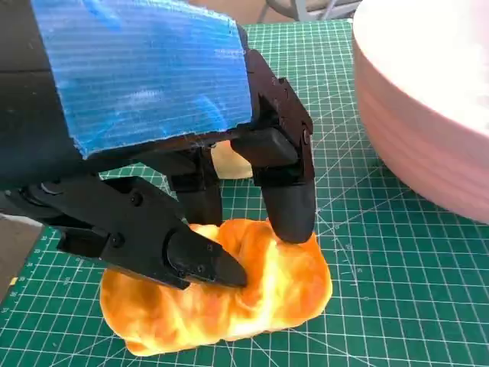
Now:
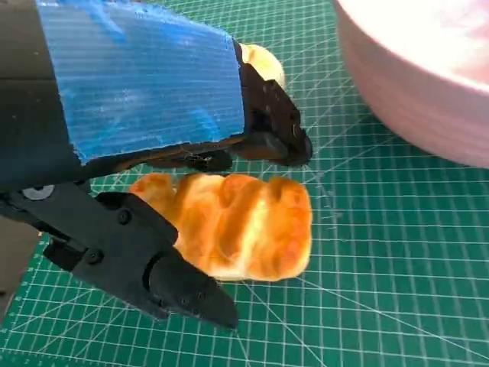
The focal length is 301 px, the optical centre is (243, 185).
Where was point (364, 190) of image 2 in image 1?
[382, 245]
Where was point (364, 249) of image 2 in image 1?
[391, 309]
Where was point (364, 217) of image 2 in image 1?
[386, 274]
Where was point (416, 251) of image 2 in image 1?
[444, 312]
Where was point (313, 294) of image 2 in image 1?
[339, 362]
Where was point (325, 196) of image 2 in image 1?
[342, 249]
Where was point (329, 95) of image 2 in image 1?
[337, 147]
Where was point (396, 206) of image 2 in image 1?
[417, 262]
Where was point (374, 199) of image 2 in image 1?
[393, 255]
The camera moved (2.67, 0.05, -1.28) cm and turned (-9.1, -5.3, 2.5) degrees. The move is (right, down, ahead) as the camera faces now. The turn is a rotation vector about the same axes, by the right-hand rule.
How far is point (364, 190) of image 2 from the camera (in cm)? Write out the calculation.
Same point in image 1: (382, 245)
Lens distortion: small
With the camera's turn undone = (382, 245) rotated by (9.1, 5.3, -2.5) degrees = (416, 191)
Disparity in x = 416 − 364 = 52 px
Pixels from centre = 416 − 243 = 173 px
Depth = (focal length × move right − pixels from centre × move ahead) ÷ disparity = (301 × 2.67 − 173 × (-1.28)) ÷ 52 = (803.67 − (-221.44)) ÷ 52 = 1025.11 ÷ 52 = 19.7 cm
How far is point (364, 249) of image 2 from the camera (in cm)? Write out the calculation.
Same point in image 1: (391, 309)
Lens distortion: small
With the camera's turn undone = (391, 309) rotated by (9.1, 5.3, -2.5) degrees = (423, 254)
Disparity in x = 423 − 364 = 59 px
Pixels from centre = 423 − 243 = 180 px
Depth = (focal length × move right − pixels from centre × move ahead) ÷ disparity = (301 × 2.67 − 180 × (-1.28)) ÷ 59 = (803.67 − (-230.4)) ÷ 59 = 1034.07 ÷ 59 = 17.5 cm
